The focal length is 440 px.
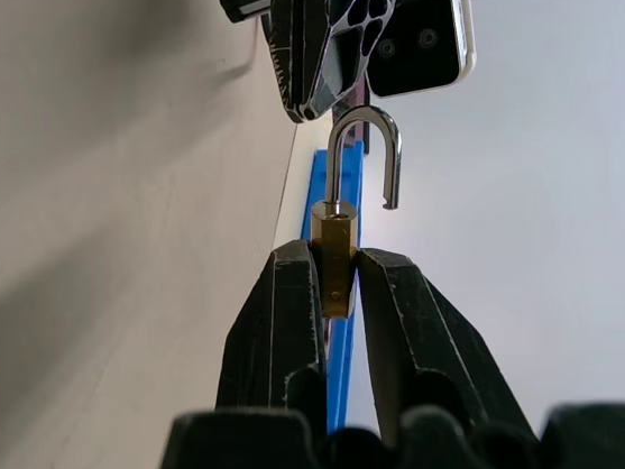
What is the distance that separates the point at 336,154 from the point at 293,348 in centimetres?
6.9

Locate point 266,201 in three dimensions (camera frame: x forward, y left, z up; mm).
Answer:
(344, 36, 26)

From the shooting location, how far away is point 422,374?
0.205ft

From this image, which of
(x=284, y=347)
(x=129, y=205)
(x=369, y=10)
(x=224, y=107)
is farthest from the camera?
(x=224, y=107)

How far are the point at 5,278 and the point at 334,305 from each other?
8.1 centimetres

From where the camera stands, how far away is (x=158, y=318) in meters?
0.18

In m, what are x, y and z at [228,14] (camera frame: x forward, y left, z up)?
(0.170, 0.033, 0.085)

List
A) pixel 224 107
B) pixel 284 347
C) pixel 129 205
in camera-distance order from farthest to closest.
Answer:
pixel 224 107, pixel 129 205, pixel 284 347

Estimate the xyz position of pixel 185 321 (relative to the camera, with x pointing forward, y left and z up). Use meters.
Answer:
(0.213, 0.061, -0.042)

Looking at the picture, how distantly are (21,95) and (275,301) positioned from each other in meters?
0.09

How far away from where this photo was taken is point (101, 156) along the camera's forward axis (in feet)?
0.47

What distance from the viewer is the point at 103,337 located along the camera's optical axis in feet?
0.48

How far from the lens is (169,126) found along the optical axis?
0.614ft

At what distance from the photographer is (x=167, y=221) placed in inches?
7.47

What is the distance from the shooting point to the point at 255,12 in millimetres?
171

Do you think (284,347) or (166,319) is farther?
(166,319)

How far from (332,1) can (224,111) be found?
157 mm

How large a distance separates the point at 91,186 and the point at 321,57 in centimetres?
8.4

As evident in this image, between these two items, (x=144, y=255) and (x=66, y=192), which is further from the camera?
(x=144, y=255)

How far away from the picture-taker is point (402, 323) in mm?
68

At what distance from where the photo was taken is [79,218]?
0.436 feet

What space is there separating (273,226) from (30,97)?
261mm
